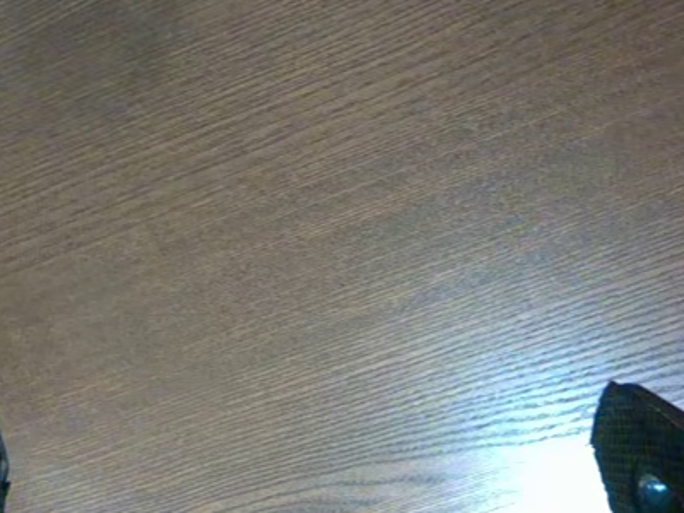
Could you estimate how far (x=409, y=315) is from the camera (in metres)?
0.27

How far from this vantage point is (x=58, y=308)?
260 millimetres

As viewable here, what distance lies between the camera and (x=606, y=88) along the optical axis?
266mm

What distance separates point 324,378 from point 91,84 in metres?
0.18

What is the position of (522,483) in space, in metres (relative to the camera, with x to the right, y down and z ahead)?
(0.087, 0.110, 0.286)

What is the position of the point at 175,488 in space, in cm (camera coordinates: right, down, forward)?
(-8.5, 11.7, 27.5)

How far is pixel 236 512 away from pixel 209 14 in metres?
0.24

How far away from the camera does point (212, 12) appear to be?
24.9 cm

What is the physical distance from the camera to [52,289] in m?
0.26

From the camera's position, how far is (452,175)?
266 millimetres

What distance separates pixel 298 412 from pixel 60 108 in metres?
0.19

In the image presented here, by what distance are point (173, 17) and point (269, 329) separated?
0.506 feet

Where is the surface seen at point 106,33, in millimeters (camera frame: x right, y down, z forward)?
(-111, -105, 246)

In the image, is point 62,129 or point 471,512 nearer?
point 62,129

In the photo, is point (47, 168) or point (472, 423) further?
point (472, 423)

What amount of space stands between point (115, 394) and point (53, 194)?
0.10 m

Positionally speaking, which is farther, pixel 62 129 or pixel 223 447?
pixel 223 447

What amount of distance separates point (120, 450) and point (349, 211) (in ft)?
0.55

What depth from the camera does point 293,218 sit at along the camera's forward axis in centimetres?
26.3

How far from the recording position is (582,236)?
27.3 centimetres

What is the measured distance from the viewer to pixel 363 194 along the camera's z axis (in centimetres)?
26.4
